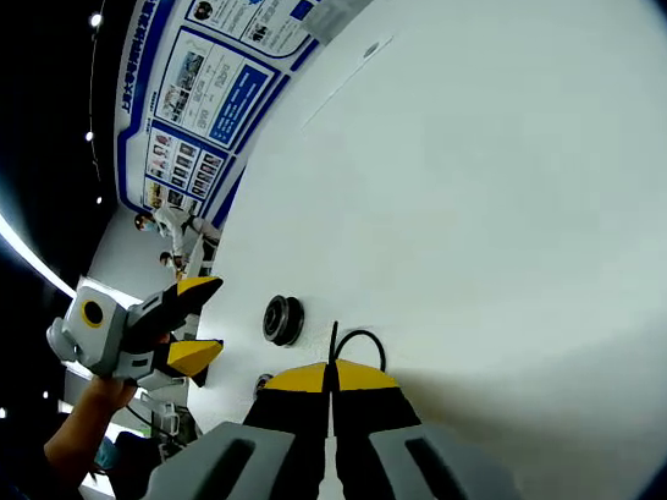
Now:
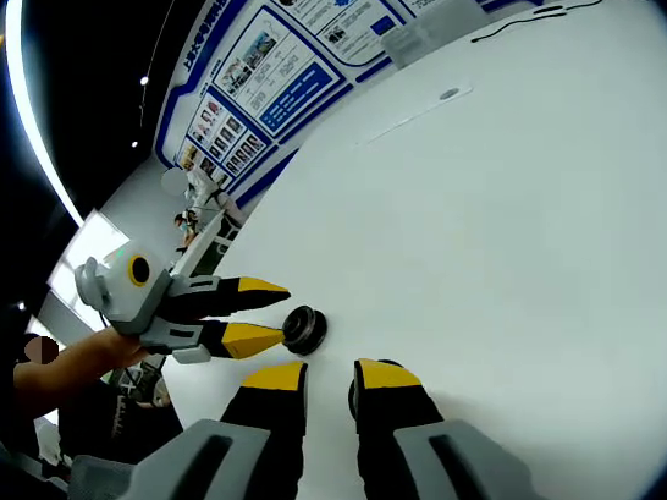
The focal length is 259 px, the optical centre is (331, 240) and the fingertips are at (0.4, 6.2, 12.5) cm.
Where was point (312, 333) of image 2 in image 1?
[289, 320]
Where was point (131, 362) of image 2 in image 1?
[125, 402]
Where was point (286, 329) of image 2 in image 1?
[265, 323]
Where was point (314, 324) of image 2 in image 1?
[288, 311]
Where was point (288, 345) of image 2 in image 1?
[271, 339]
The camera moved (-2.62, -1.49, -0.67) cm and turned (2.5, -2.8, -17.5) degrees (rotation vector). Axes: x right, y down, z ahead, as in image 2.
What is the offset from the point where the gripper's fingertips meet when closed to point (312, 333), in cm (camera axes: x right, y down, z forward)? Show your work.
In image 1: (289, 320)
Lens distortion: small
Without the rotation = (289, 320) rotated by (-2.5, 2.8, 17.5) degrees = (277, 317)
Disparity in x = 277 - 312 = -35 px
Pixels from centre = 277 - 331 = -54 px
Depth = (focal length × move right - pixels from centre × move ahead) / disparity = (259 × (-2.62) - (-54) × (-0.67)) / (-35) = (-678.58 - 36.18) / (-35) = -714.76 / (-35) = 20.4 cm
Right of the camera ≈ -1.5 cm
Down from the camera ≈ 7.6 cm
Offset = (right, down, depth) - fingertips = (-1.5, 7.6, 20.4) - (0.4, 6.2, 12.5) = (-1.9, 1.4, 7.9) cm
Is that point where the fingertips would close? no
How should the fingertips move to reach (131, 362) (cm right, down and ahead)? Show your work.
In image 1: (125, 402)
Lens distortion: too large to triangulate
Depth ≈ 18.5 cm
Right of the camera ≈ -20.6 cm
Down from the camera ≈ 12.5 cm
Offset = (right, down, depth) - fingertips = (-20.6, 12.5, 18.5) - (0.4, 6.2, 12.5) = (-21.0, 6.3, 6.0) cm
Is that point where the fingertips would close? no
